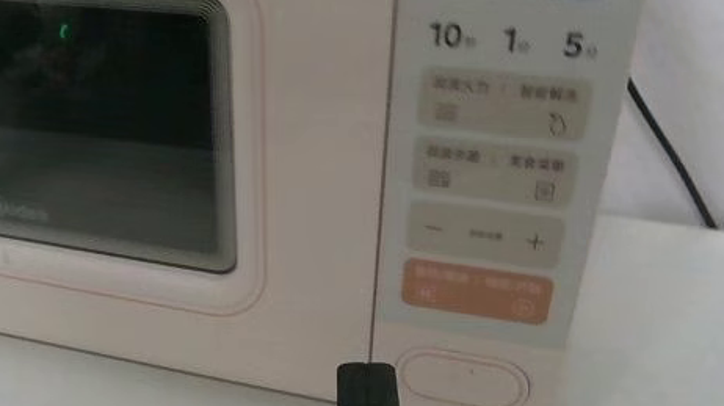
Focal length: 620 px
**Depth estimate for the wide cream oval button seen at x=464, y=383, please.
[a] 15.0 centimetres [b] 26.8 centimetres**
b

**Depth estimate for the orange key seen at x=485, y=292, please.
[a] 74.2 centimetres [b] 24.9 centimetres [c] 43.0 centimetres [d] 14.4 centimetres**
b

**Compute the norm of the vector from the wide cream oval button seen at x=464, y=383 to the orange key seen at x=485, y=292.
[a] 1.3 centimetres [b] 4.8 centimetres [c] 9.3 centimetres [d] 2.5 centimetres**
b

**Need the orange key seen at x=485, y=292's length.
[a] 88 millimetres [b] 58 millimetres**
b

